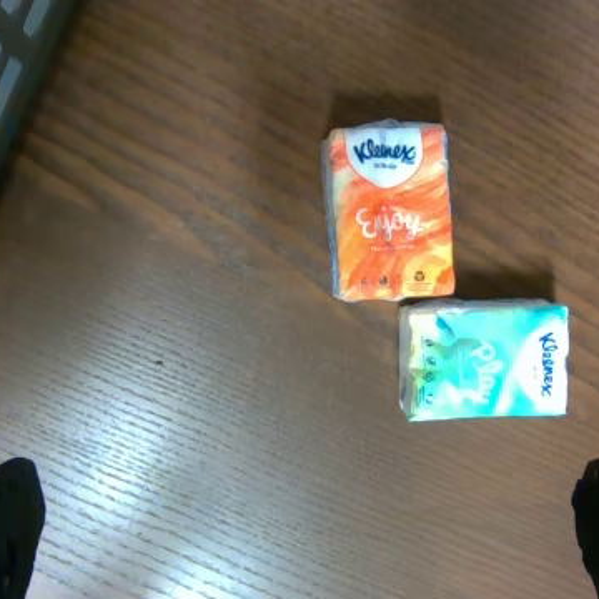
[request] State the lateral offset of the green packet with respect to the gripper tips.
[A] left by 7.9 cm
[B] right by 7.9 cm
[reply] B
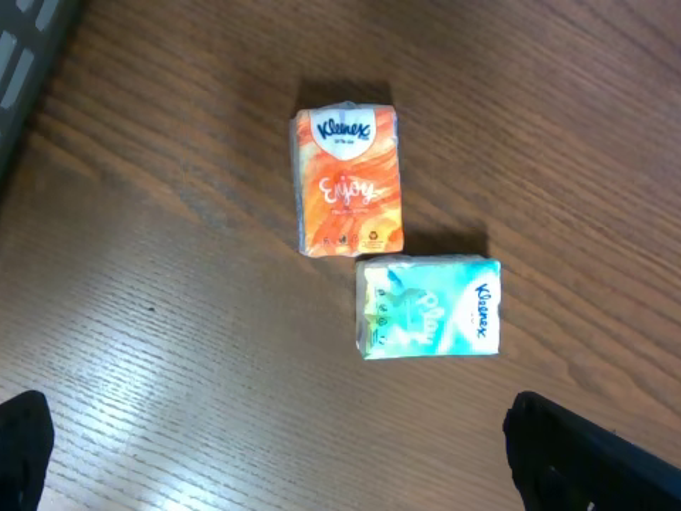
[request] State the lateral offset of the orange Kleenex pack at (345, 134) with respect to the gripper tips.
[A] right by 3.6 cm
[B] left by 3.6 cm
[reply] A
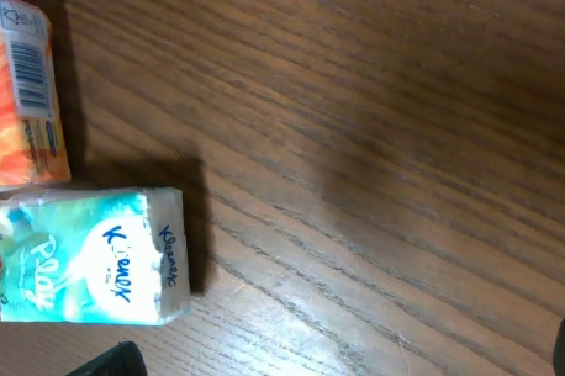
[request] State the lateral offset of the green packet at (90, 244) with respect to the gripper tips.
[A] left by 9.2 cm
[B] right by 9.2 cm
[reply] A
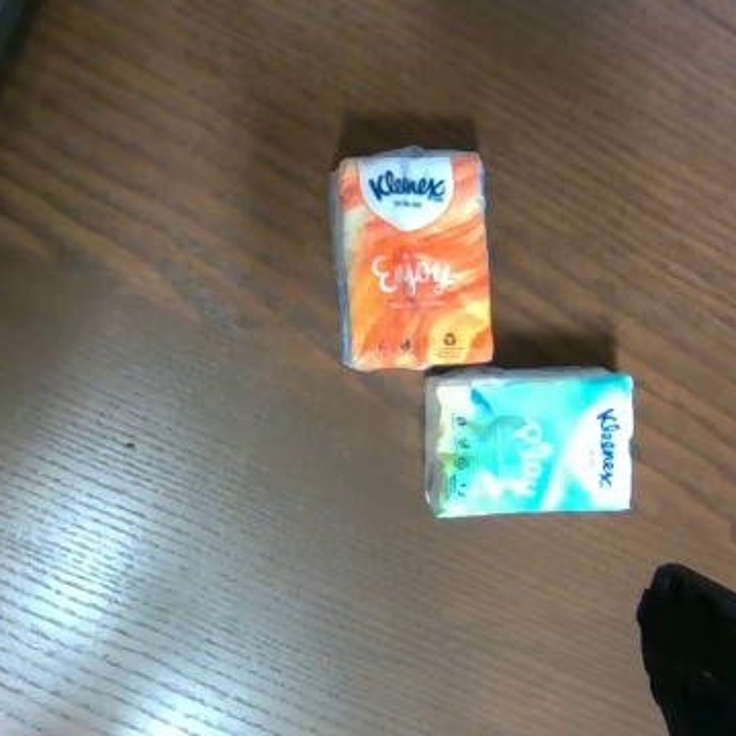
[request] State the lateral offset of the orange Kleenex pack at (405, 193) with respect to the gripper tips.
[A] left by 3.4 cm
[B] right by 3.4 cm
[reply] B
